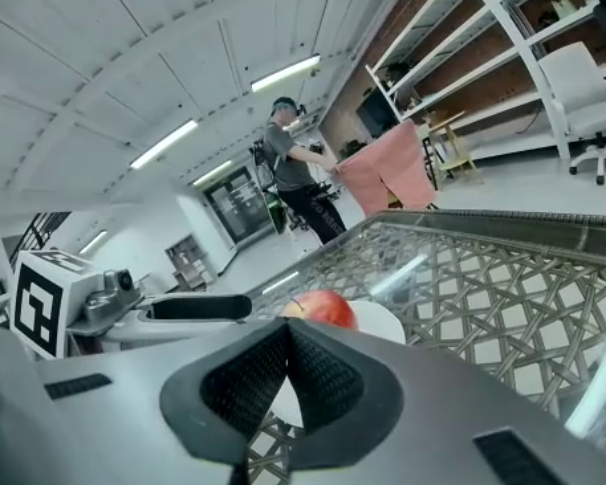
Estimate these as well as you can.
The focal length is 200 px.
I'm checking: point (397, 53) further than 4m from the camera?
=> No.
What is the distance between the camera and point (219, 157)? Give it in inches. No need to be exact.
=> Looks like 185in.
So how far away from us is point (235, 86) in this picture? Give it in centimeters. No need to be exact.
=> Its depth is about 266cm.
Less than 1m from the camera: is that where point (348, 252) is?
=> Yes.
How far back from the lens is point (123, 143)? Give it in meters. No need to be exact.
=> The depth is 2.21m.
